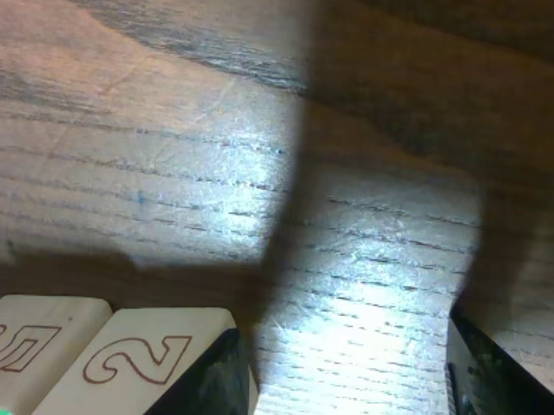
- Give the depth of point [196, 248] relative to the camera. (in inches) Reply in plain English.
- In this image, the depth of point [196, 248] is roughly 3.9 in.
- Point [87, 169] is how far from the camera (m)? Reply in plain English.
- From where the picture was taken, point [87, 169] is about 0.097 m away.
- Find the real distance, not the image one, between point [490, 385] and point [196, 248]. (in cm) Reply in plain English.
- As the crow flies, point [490, 385] to point [196, 248] is 6.2 cm.
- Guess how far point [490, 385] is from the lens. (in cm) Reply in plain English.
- Point [490, 385] sits 6.6 cm from the camera.
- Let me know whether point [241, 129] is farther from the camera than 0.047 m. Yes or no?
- Yes
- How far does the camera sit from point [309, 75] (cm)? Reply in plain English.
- The range from the camera to point [309, 75] is 7.5 cm.
